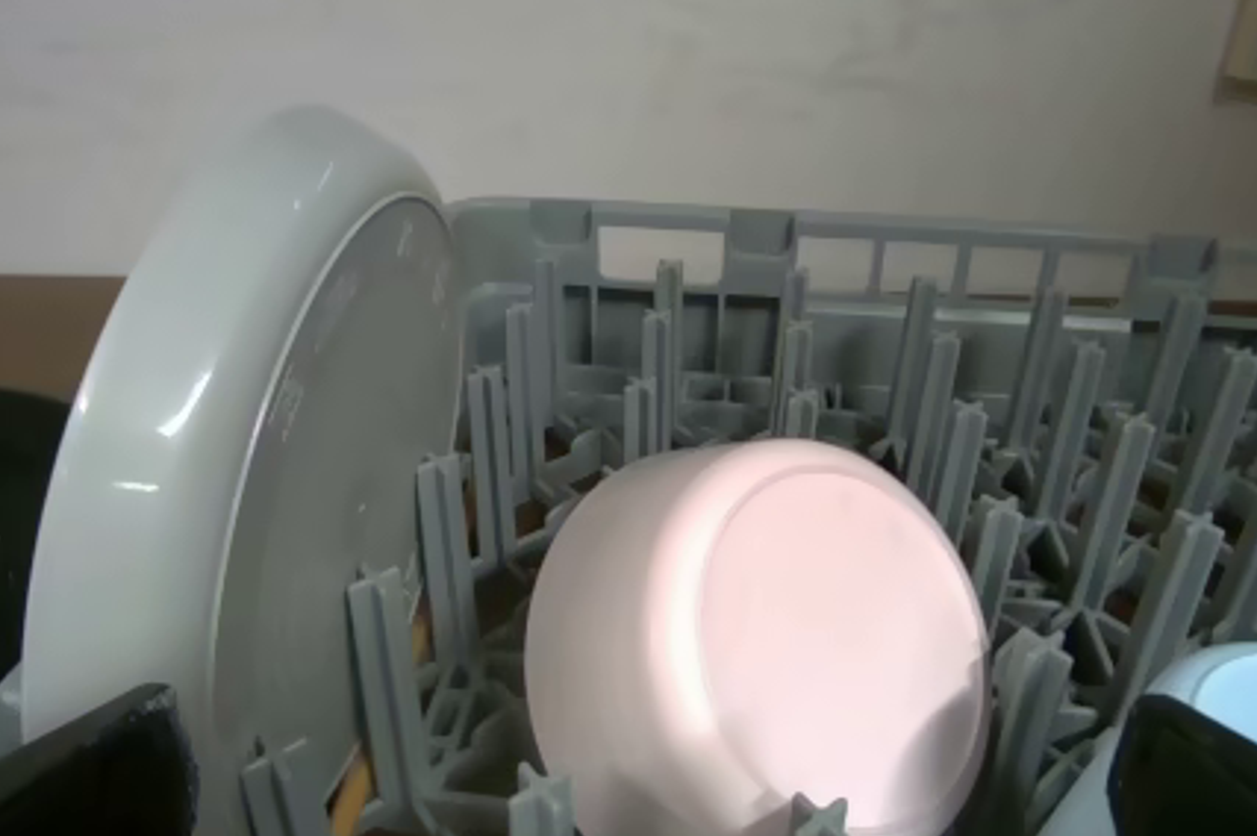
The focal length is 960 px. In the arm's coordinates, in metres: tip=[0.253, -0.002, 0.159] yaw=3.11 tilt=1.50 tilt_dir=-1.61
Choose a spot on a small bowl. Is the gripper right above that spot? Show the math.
Small bowl: at (766, 643)
Spot straight below the gripper: below the image
Offset right in the image: about 0.030 m
Offset up in the image: about 0.099 m
Image right, in the arm's axes = (cos(yaw), sin(yaw)) = (cos(3.11), sin(3.11)) = (-1.000, 0.032)
Image up, in the arm's axes = (-sin(yaw), cos(yaw)) = (-0.032, -1.000)
Move = offset right * image right + offset up * image up = 0.030 * (-1.000, 0.032) + 0.099 * (-0.032, -1.000) = (-0.033, -0.098) m
Goal = tip + move = (0.253, -0.002) + (-0.033, -0.098) = (0.220, -0.100) m
Length of the move = sqrt((-0.033)^2 + (-0.098)^2) = 0.103 m
Lined up (within 0.02 m)? 0.103 >= 0.02, so no
